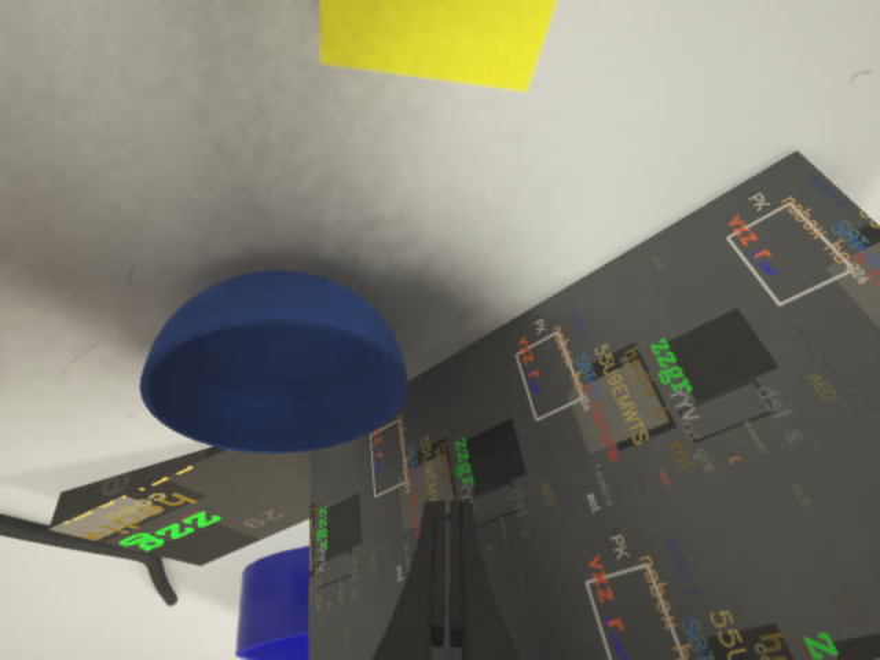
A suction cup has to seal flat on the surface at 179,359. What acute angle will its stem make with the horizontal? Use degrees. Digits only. 27
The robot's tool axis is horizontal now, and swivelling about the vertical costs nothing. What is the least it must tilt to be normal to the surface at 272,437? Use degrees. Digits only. 4
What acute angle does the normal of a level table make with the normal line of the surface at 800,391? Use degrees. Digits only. 90
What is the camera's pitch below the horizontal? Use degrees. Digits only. 37
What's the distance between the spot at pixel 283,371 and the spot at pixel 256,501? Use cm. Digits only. 9.0
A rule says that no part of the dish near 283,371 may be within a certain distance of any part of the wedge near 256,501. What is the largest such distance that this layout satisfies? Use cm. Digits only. 3.1
